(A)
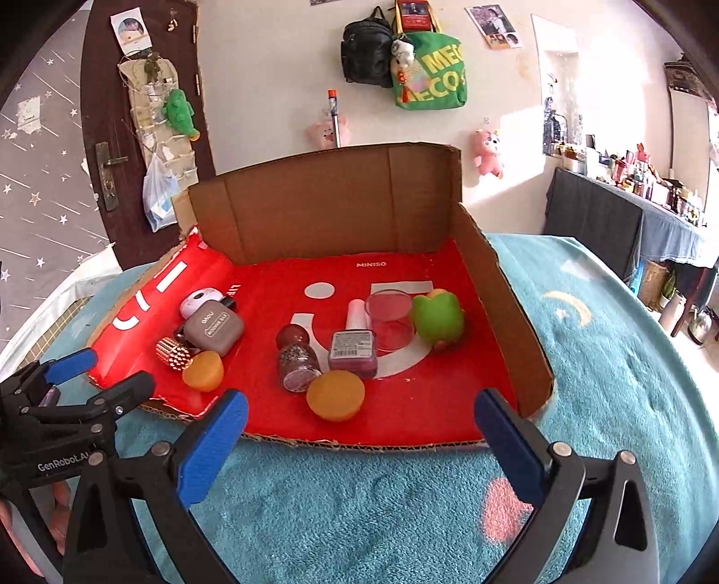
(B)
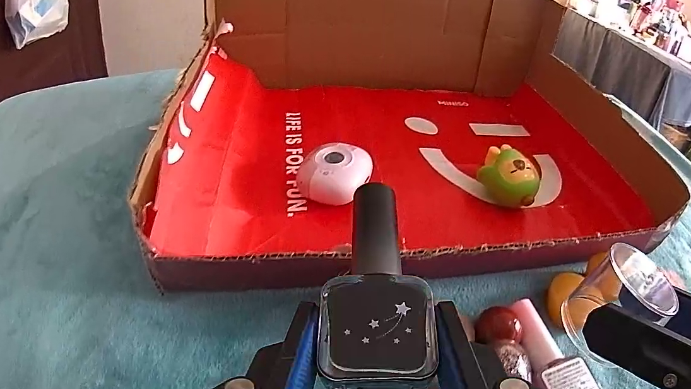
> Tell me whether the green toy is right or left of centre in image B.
right
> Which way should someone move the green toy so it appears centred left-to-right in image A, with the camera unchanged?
right
